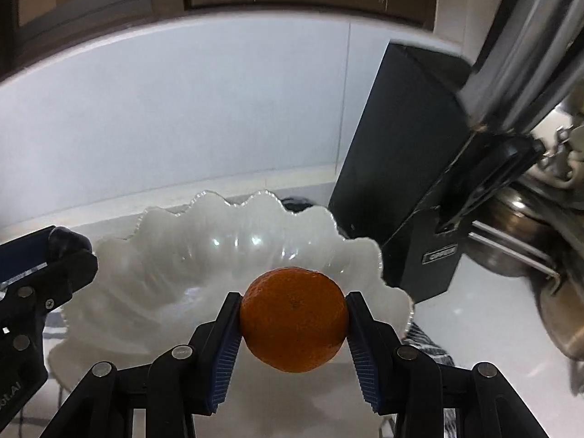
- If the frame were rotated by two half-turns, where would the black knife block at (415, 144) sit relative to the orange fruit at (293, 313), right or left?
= right
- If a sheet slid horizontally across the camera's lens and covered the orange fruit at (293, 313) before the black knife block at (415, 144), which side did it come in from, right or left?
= left
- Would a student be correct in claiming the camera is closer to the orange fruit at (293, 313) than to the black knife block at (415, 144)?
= yes
